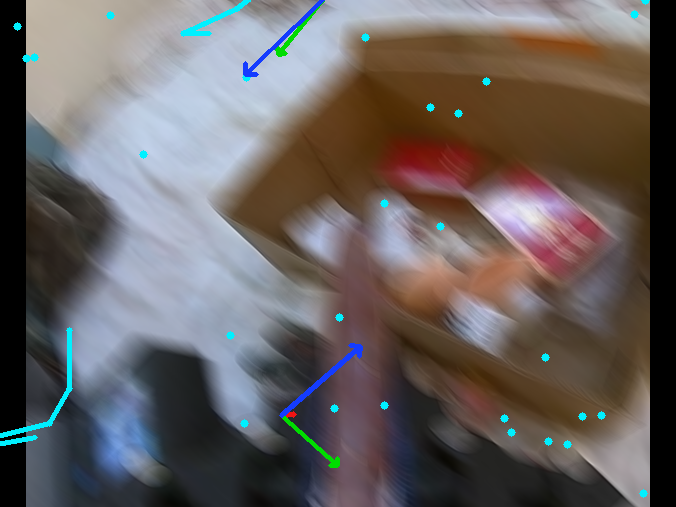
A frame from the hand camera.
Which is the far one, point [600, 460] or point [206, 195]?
Point [206, 195]
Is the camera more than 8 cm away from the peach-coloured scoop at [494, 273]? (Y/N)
Y
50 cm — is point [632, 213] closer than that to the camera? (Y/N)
Y
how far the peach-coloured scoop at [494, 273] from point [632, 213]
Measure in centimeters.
Around 13.1 cm
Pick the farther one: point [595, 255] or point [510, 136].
Point [510, 136]
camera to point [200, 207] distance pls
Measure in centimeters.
Around 46.7 cm
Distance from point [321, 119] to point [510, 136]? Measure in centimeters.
Around 15.7 cm
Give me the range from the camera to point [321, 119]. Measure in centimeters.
Around 31.8 cm
